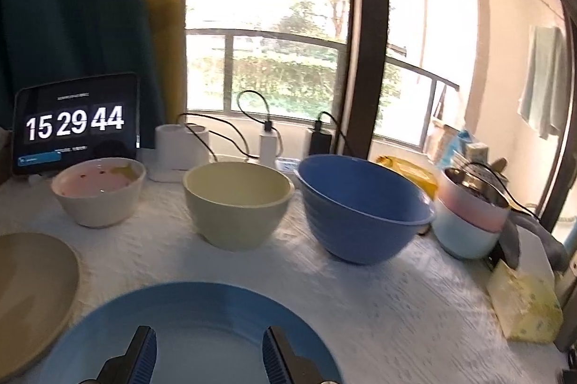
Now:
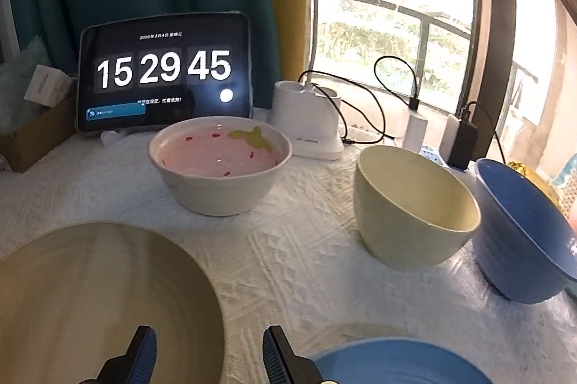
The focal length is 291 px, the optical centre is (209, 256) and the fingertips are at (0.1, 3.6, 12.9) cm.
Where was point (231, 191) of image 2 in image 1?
[98, 206]
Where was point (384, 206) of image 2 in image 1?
[197, 202]
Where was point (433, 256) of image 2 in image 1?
[245, 232]
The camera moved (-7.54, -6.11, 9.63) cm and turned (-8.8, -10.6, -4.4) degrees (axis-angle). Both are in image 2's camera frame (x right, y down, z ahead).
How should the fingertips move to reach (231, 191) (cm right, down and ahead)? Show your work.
Match in image 1: (98, 206)
Lens distortion: too large to triangulate
Estimated depth ~ 20.5 cm
Right of the camera = (x - centre x) * depth / focal length = (231 - 209) * 20.5 / 291 = 1.5 cm
Down from the camera = (y - centre y) * depth / focal length = (191 - 256) * 20.5 / 291 = -4.6 cm
Offset = (right, down, depth) - fingertips = (1.5, -4.6, 20.5) - (0.1, 3.6, 12.9) = (1.4, -8.2, 7.6) cm
Between the fingers? no
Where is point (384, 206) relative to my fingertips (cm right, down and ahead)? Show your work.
Match in image 1: (197, 202)
Lens distortion: too large to triangulate
Estimated depth ~ 16.7 cm
Right of the camera ~ 11.7 cm
Down from the camera ~ -3.4 cm
Offset = (right, down, depth) - fingertips = (11.7, -3.4, 16.7) - (0.1, 3.6, 12.9) = (11.6, -7.0, 3.8) cm
Between the fingers? no
